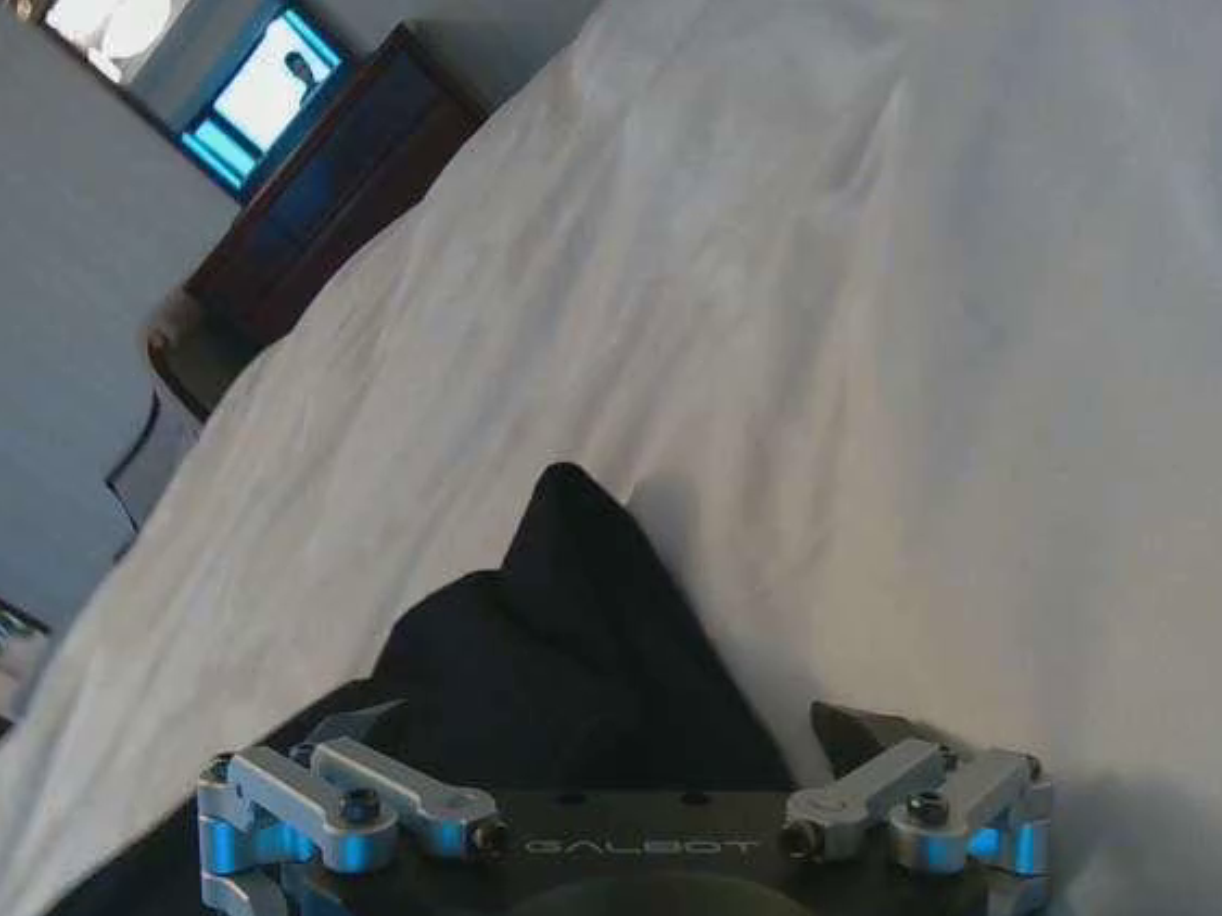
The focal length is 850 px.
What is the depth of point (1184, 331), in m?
0.17
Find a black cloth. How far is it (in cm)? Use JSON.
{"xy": [561, 669], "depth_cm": 23.9}
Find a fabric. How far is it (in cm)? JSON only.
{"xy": [882, 289], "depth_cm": 25.0}
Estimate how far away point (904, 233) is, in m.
0.26
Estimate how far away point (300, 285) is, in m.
2.95
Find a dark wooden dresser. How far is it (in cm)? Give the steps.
Position in the image: (387, 135)
Endpoints: (212, 323), (445, 74)
Apparent span = sqrt((445 - 212)^2 + (323 - 74)^2) = 341 px
Physical span: about 116.5 cm
Depth = focal length * physical span / apparent span = 850 * 116.5 / 341 = 290.4 cm
